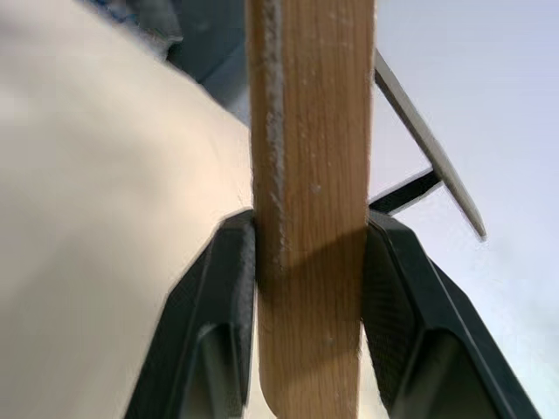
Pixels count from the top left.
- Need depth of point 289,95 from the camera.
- 73 mm
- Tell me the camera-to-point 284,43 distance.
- 71 mm
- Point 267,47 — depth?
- 71 mm
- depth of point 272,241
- 78 mm
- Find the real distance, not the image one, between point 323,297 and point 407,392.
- 26 mm
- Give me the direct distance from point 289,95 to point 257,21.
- 16 mm
